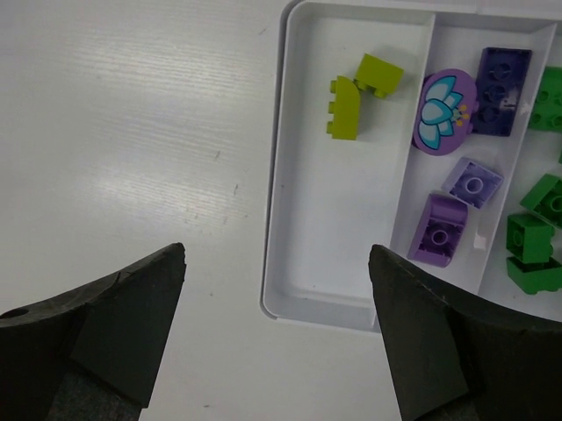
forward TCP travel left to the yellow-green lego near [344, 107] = 5.8 inches
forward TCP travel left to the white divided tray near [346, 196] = 5.1 inches
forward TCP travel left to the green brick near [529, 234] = 3.1 inches
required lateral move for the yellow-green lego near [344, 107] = Right
